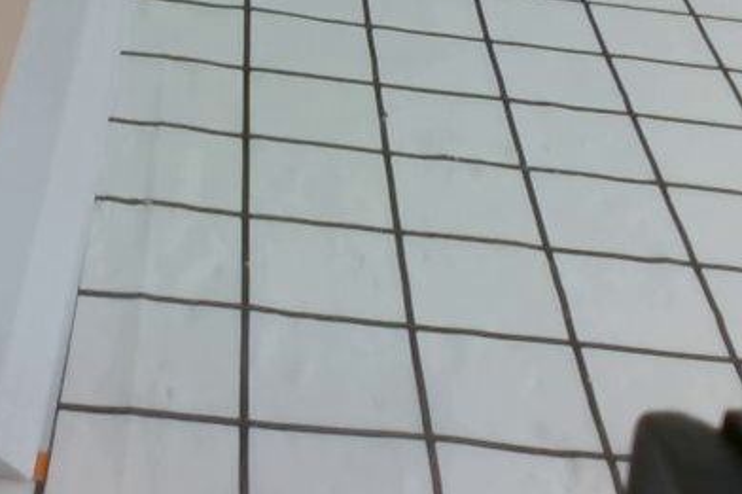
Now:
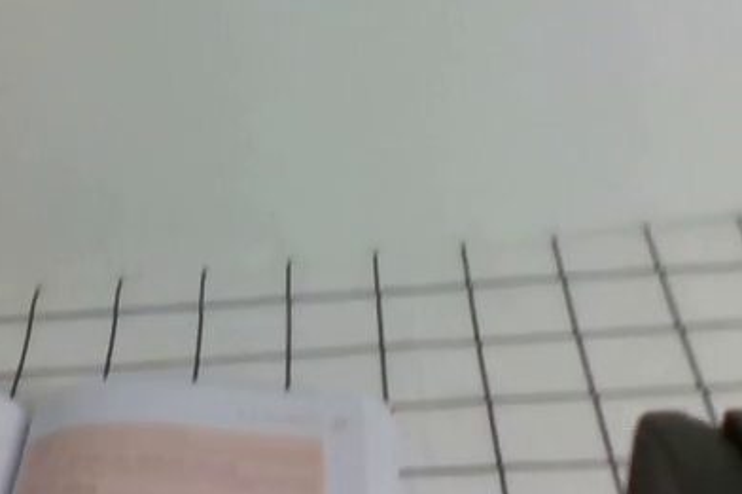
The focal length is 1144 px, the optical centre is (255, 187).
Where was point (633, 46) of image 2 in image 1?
out of view
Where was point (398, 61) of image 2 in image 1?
out of view
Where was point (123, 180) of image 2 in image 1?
out of view
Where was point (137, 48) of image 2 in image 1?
out of view
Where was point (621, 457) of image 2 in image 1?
[377, 32]
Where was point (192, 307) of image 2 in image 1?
out of view
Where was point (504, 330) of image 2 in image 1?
out of view
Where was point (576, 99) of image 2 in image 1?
out of view
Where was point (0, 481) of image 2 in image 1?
out of view
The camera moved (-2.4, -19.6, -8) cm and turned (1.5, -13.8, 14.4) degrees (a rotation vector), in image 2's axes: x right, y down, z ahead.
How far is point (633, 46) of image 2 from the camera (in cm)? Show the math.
Same point in image 1: out of view, so can't triangulate
Depth ≈ 55.2 cm
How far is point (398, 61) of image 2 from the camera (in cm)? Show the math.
Same point in image 1: out of view, so can't triangulate
Depth ≈ 55.7 cm
